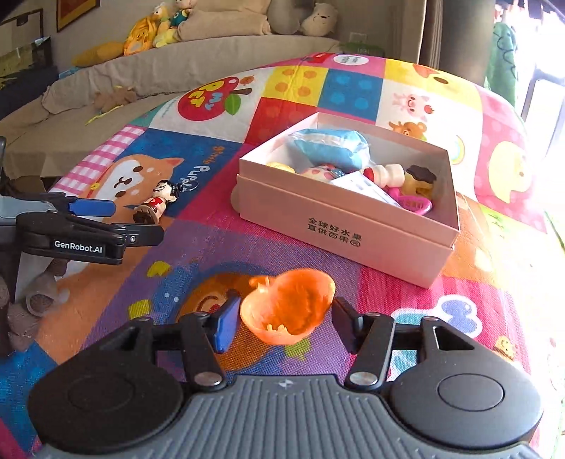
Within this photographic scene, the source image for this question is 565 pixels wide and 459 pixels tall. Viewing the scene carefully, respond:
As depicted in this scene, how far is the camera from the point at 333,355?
6.60 inches

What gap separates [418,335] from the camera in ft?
0.262

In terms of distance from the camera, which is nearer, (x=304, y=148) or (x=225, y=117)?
(x=304, y=148)

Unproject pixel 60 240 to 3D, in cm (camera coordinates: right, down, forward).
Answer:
(-13.8, 0.1, 11.8)

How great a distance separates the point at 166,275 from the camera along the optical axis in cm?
21.2

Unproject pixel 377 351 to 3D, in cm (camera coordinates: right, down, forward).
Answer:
(2.7, 3.3, 6.8)

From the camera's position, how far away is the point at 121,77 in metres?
1.065

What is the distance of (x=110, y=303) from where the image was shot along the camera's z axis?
18.5 centimetres

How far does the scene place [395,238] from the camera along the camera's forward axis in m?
0.194

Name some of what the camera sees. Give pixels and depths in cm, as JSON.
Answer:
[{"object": "beige sofa", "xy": [198, 59], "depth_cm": 95.6}, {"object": "pink box", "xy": [338, 230], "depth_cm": 21.7}, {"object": "orange pumpkin-shaped shell", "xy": [288, 311], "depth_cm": 13.4}, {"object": "blue pouch", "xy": [328, 146], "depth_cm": 26.6}]

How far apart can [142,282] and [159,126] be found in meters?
0.336

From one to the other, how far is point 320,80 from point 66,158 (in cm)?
96.5

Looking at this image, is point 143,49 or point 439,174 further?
point 143,49

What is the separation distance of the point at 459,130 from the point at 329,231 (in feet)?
1.128

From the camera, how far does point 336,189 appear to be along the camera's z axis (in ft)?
0.650

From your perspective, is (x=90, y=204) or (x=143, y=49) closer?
(x=90, y=204)

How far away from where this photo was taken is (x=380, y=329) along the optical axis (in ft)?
0.266

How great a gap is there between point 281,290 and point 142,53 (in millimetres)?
1512
